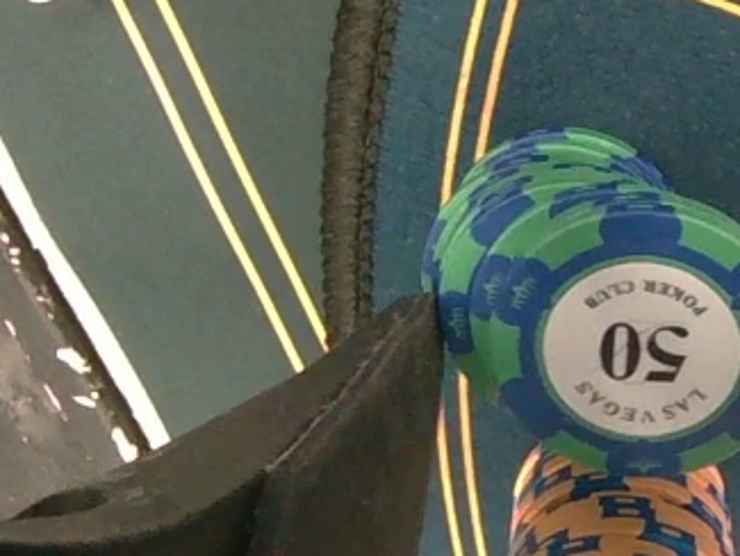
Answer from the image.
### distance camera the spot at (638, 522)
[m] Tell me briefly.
Along the camera's viewing axis, the spot at (638, 522) is 0.152 meters out.

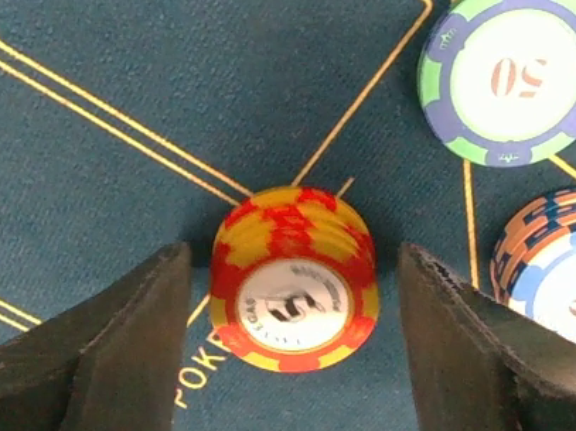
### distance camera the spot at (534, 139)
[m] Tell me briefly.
Along the camera's viewing axis, the spot at (534, 139) is 0.129 meters out.

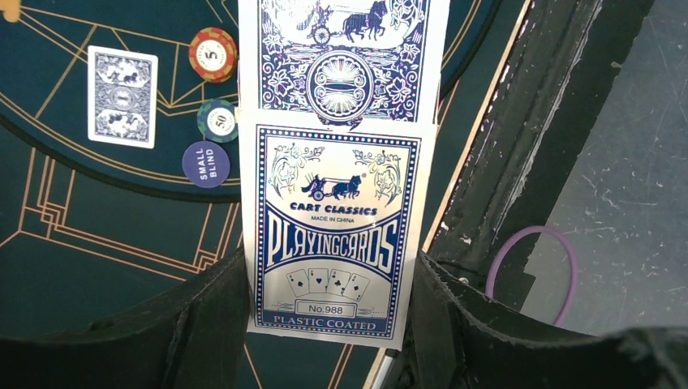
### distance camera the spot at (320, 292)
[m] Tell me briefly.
Along the camera's viewing axis, the spot at (320, 292) is 0.112 meters out.

